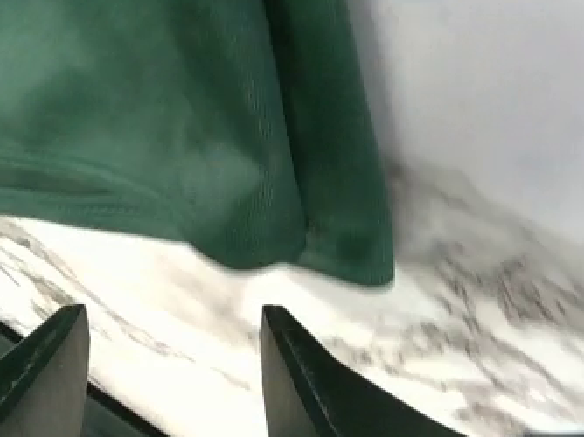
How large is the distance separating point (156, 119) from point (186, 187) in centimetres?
1.7

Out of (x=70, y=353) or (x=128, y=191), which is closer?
(x=70, y=353)

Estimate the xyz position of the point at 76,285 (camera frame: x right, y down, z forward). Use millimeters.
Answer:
(-81, 25, 249)

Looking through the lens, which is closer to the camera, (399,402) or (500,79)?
(399,402)

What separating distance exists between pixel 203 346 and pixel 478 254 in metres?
0.115

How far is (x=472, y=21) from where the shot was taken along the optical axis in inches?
4.70

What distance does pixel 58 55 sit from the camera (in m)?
0.160

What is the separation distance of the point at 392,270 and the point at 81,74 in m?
0.087

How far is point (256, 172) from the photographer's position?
0.471ft

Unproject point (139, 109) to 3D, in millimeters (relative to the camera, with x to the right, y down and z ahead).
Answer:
(-36, -26, 160)

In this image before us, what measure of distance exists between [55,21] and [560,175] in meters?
0.112

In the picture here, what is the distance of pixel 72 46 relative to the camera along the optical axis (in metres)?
0.156

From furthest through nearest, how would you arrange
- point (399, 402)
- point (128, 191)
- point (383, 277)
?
point (128, 191)
point (383, 277)
point (399, 402)

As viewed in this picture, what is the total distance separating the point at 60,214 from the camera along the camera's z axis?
8.14 inches

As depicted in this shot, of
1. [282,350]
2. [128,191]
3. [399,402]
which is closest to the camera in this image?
[399,402]

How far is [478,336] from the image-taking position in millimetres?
174

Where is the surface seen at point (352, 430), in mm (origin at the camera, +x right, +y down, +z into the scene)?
(7, 25, 82)

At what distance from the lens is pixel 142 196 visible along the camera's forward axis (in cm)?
18.0

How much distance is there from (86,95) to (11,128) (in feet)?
0.121

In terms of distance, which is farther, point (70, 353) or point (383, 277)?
point (383, 277)

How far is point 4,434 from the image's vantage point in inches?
3.22

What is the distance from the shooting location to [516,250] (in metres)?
0.150
